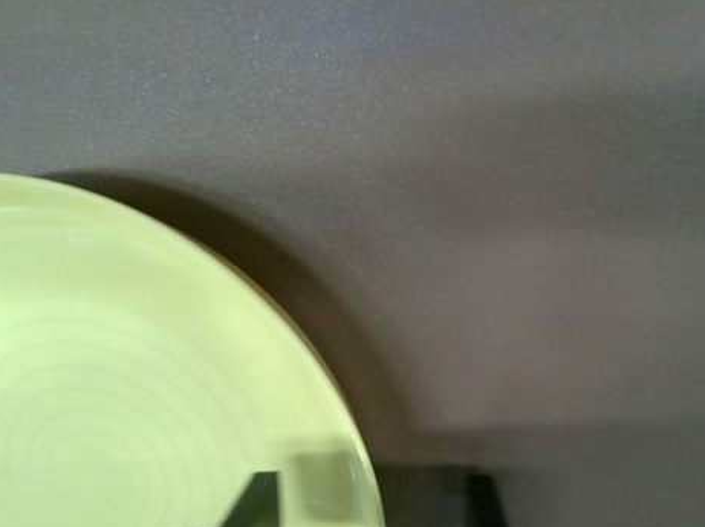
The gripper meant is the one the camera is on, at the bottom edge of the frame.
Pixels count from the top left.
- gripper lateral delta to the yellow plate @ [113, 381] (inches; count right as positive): -2.8
